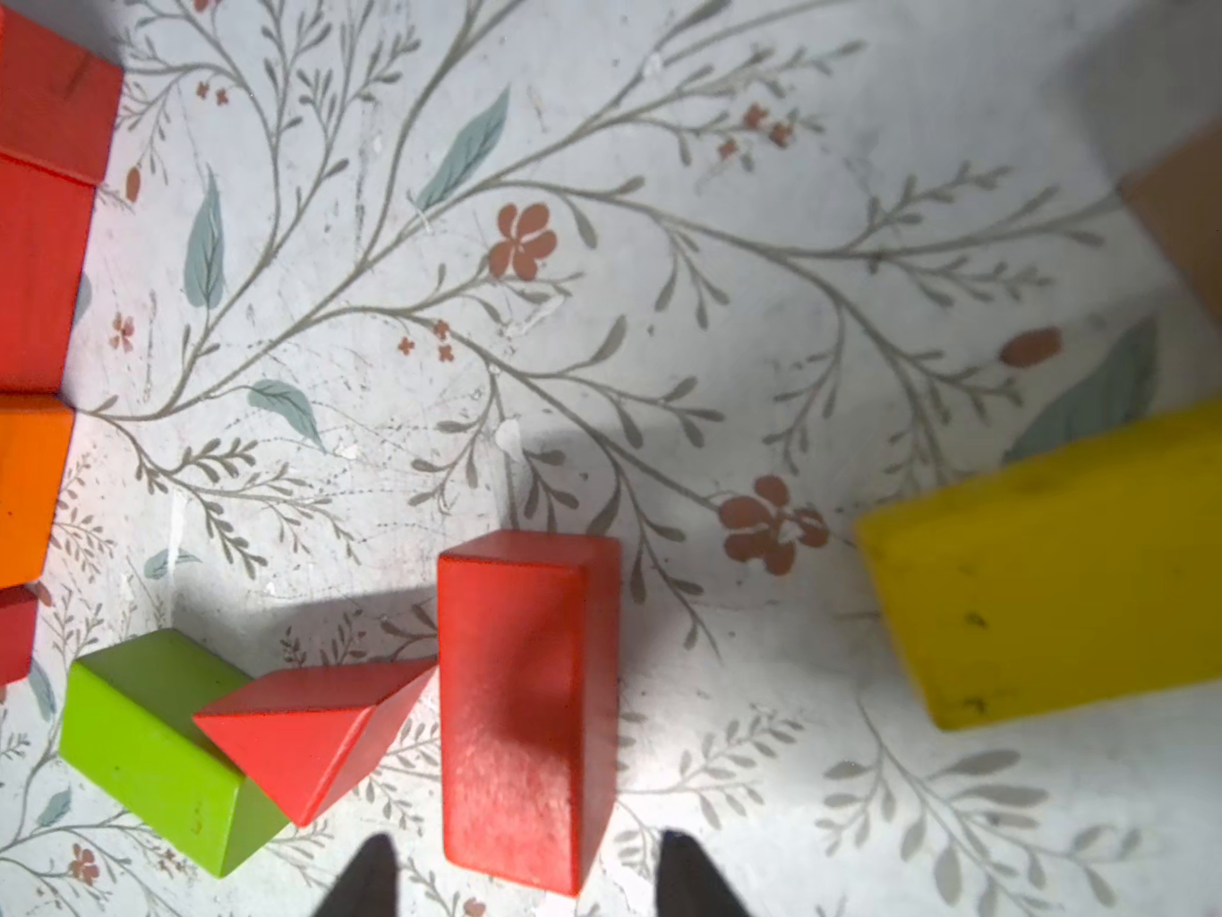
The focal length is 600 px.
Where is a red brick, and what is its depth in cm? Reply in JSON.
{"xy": [523, 707], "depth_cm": 11.1}
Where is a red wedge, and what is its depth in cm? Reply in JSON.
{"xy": [307, 737], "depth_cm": 13.3}
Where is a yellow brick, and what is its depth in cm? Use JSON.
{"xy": [1135, 539], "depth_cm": 8.0}
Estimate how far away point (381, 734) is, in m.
0.14
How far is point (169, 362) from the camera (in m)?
0.17
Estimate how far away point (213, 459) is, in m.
0.17
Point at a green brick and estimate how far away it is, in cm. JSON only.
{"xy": [150, 744], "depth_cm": 15.0}
